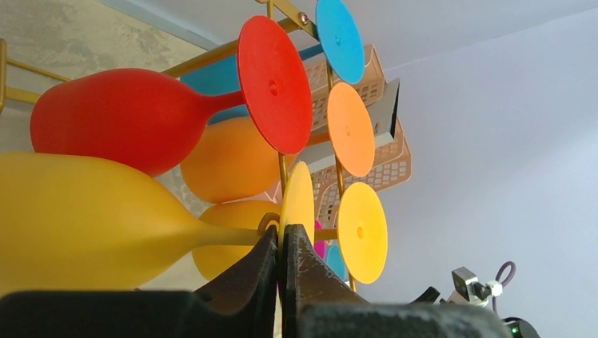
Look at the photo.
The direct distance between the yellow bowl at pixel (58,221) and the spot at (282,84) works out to 11.9 cm.
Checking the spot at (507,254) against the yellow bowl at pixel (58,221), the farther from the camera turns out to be the spot at (507,254).
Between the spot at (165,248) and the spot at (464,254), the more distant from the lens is the spot at (464,254).
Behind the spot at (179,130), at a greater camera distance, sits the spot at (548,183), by 59.8 cm.
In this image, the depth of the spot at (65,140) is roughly 21.4 cm.
